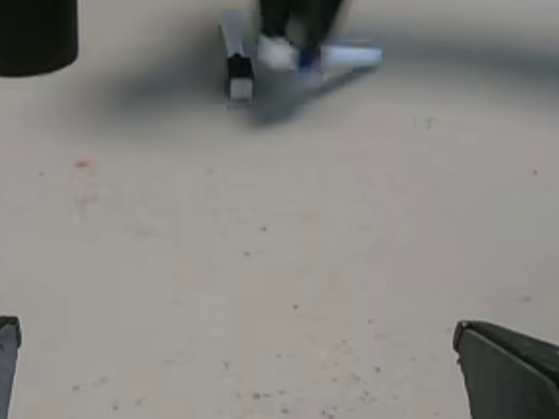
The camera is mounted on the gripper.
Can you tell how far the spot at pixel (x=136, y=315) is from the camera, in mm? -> 241
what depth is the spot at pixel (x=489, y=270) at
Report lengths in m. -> 0.272
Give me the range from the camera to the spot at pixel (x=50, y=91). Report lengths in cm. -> 38.4
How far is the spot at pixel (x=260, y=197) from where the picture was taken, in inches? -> 12.1
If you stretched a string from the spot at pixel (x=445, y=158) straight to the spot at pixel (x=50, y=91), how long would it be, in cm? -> 19.3
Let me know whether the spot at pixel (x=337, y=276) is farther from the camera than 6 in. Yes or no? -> yes
